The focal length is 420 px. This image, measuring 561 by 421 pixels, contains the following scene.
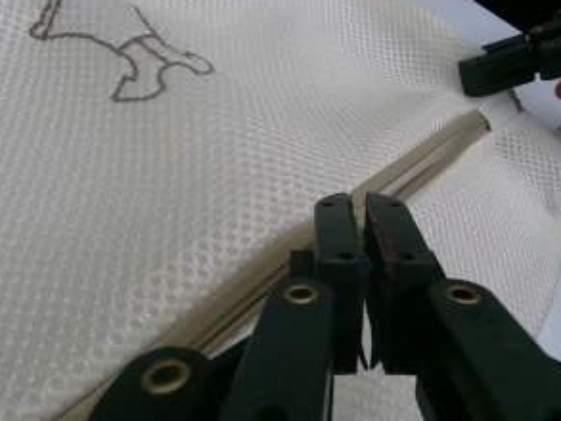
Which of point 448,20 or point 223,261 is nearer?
point 223,261

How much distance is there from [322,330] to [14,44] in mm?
189

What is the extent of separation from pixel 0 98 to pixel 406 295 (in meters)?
0.179

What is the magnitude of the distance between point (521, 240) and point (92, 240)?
0.197 metres

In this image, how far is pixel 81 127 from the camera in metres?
0.182

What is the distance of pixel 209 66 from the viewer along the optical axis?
0.721 feet

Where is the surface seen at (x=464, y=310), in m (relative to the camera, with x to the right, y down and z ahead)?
(0.029, 0.016, 0.064)

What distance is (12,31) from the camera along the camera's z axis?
0.184 metres

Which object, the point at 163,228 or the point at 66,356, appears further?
the point at 163,228

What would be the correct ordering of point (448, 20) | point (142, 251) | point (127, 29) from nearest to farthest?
1. point (142, 251)
2. point (127, 29)
3. point (448, 20)

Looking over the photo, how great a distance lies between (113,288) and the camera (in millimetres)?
132

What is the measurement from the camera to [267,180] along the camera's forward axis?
172 mm

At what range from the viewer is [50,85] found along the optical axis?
7.21 inches

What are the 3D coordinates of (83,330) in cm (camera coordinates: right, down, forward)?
(-5.3, 3.2, 11.7)

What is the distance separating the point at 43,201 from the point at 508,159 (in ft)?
0.787

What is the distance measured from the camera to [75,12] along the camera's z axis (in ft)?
0.648

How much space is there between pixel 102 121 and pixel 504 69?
0.742 feet

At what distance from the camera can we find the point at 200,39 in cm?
23.1

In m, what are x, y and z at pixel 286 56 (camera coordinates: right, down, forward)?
(0.004, -0.091, 0.246)

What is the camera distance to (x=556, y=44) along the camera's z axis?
0.734 feet

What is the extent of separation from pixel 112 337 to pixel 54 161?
0.091 metres

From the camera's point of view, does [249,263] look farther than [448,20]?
No

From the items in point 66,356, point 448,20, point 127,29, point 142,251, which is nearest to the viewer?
point 66,356
